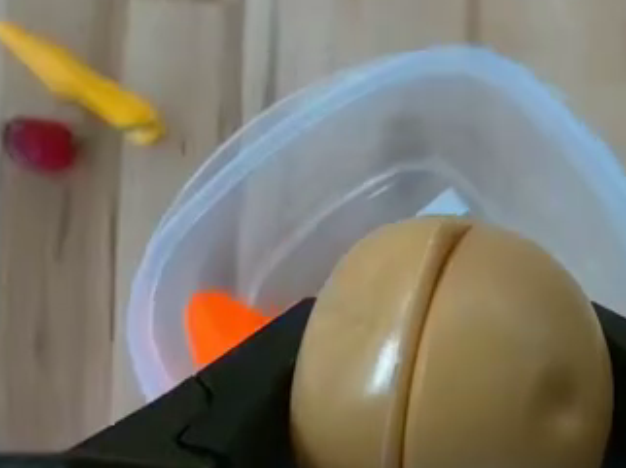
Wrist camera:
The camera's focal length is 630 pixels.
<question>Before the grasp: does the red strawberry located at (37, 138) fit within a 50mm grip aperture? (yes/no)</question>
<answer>Yes</answer>
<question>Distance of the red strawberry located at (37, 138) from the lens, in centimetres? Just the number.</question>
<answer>22</answer>
